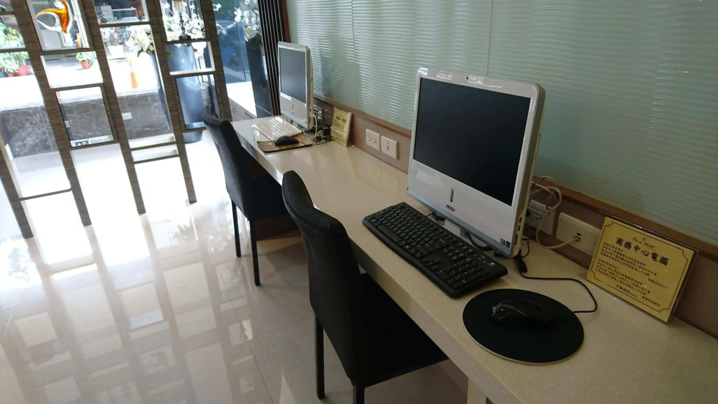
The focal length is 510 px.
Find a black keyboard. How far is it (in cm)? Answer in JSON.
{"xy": [434, 249], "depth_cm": 113.7}
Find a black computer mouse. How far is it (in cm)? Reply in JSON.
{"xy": [520, 313], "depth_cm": 90.4}
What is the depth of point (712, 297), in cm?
88.7
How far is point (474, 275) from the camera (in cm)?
104.3
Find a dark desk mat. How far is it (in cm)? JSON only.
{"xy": [523, 339], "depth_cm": 90.0}
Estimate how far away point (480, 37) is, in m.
1.287
